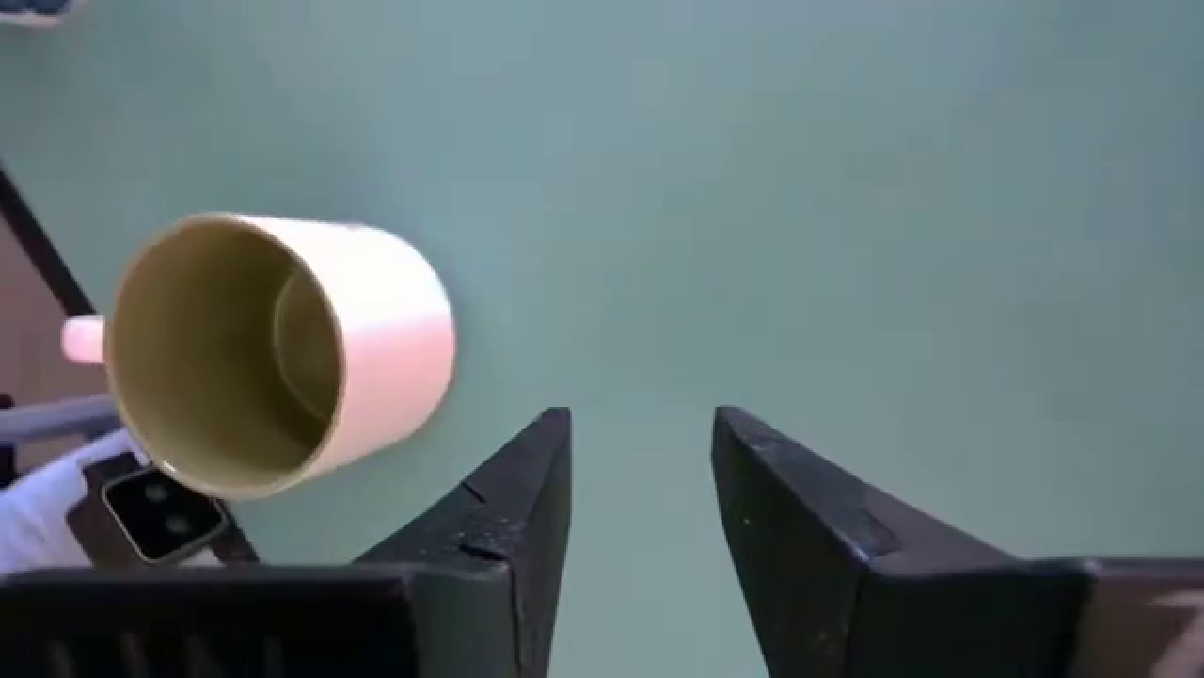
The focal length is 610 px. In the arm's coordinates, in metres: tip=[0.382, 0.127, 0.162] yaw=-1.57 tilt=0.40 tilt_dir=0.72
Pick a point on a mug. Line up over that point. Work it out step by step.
Mug: at (283, 358)
Where the gripper would land: (729, 361)
Error right in the picture ≈ -0.203 m
Error up in the picture ≈ -0.001 m
Picture right, in the arm's axes = (cos(yaw), sin(yaw)) = (cos(-1.57), sin(-1.57)) = (0.001, -1.000)
Picture up, in the arm's axes = (-sin(yaw), cos(yaw)) = (1.000, 0.001)
Move = error right * picture right + error up * picture up = -0.203 * (0.001, -1.000) + (-0.001) * (1.000, 0.001) = (-0.001, 0.203) m
Target = tip + move = (0.382, 0.127) + (-0.001, 0.203) = (0.381, 0.330) m
Distance to move = sqrt((-0.001)^2 + 0.203^2) = 0.203 m
Lined up to begin with (within 0.02 m)? 0.203 >= 0.02, so no
